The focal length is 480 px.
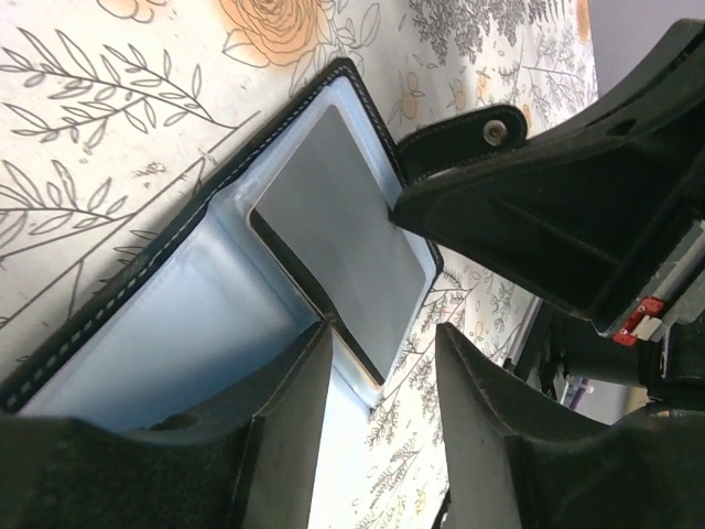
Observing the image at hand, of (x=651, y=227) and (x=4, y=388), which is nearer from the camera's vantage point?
(x=4, y=388)

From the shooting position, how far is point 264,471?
0.07 meters

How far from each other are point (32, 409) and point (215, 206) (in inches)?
2.30

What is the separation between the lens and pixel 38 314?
102mm

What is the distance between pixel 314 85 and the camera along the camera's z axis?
0.16m

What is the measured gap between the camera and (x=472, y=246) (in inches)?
6.82

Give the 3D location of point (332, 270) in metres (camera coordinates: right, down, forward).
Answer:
(-0.006, 0.002, 0.150)

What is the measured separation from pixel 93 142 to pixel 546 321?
0.30 m

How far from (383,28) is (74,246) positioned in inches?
5.46

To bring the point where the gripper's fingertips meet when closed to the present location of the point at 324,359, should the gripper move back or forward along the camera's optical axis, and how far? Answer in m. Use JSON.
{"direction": "back", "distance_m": 0.020}

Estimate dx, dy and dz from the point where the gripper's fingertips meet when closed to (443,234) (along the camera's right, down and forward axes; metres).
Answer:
(0.024, -0.032, 0.025)

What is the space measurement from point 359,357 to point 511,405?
8.8cm

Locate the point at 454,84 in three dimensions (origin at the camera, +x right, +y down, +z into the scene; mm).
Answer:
(50, -89, 230)

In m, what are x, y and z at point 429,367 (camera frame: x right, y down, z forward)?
(0.037, 0.049, 0.222)

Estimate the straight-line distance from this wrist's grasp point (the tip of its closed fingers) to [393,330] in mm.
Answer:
28

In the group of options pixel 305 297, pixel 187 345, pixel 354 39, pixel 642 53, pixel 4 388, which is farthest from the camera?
pixel 642 53

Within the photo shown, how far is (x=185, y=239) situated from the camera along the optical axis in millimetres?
122

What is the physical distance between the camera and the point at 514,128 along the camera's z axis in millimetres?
179

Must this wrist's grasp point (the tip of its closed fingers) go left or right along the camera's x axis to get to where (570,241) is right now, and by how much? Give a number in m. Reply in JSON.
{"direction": "right", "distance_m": 0.066}

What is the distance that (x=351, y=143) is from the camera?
0.517 feet

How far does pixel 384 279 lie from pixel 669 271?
94 millimetres

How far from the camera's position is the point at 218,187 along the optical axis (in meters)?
0.13

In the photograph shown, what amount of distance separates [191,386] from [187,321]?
0.02 meters

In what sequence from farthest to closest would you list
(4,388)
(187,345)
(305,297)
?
(305,297)
(187,345)
(4,388)

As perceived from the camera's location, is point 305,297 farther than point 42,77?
Yes

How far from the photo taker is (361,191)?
0.530ft

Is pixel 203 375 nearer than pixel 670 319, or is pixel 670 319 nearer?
pixel 203 375
